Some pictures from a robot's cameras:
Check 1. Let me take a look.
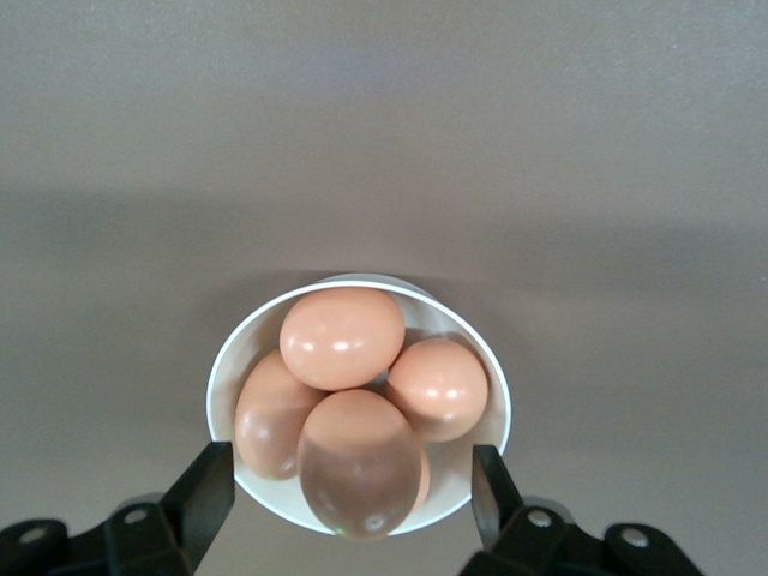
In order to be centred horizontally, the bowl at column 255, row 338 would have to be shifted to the right.
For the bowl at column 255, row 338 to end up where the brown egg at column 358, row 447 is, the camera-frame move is 4.5 cm to the right, 3.5 cm down and 3.0 cm back.
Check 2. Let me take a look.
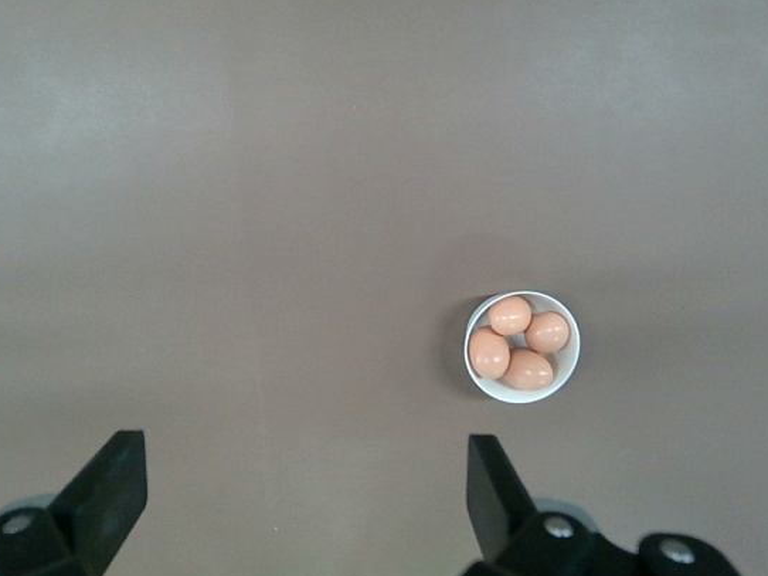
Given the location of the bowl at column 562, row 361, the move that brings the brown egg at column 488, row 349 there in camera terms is 8.3 cm to the right, 1.5 cm down and 1.4 cm forward.
